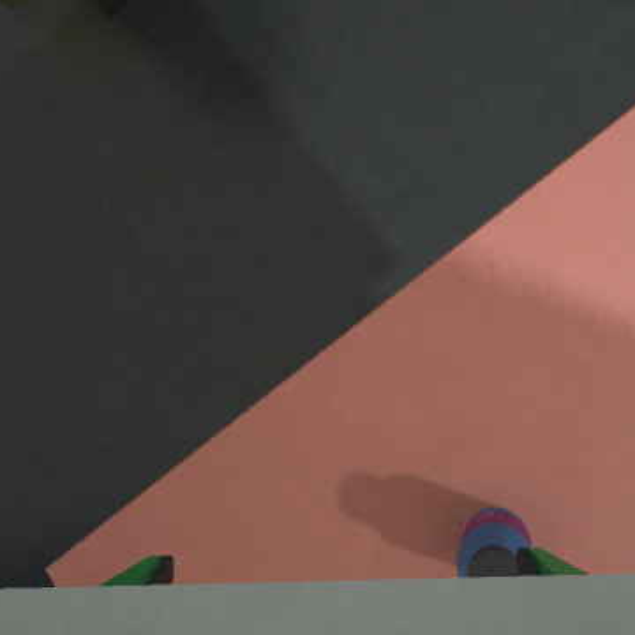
[request] Determine the axial distance between the fingertips and the bottle. Give it in inches. Format: JSON
[reply] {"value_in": 8.7}
[request] Determine the axial distance between the fingertips and point <334, 524>. Give it in inches. Format: JSON
[reply] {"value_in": 12.6}
[request] Which way, and how far, should the hand shift sideways to be centered on the bottle, in inches? Format: JSON Count right as positive.
[reply] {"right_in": 3.2}
[request] What is the lateral distance, with direction, from the gripper tips to point <334, 524>, in inches? Format: JSON Positive means right.
[reply] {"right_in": -0.3}
